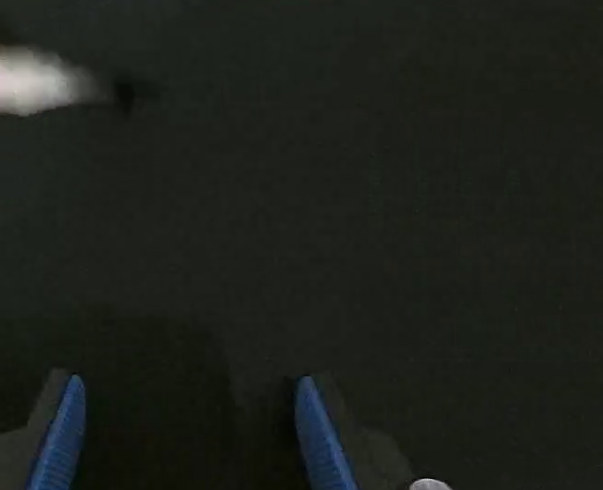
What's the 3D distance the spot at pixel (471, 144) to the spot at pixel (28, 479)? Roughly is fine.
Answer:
16 cm
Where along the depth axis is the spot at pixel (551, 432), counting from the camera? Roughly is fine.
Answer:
13 cm
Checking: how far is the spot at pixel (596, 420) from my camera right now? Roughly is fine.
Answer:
13 cm
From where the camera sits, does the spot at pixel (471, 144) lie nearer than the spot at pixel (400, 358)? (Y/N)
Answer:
N
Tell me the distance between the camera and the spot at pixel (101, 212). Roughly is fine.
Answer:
16 cm
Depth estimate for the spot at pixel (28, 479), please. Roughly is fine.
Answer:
8 cm
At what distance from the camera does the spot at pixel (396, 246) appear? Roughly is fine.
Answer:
16 cm
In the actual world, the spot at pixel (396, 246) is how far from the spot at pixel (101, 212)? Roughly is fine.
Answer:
9 cm
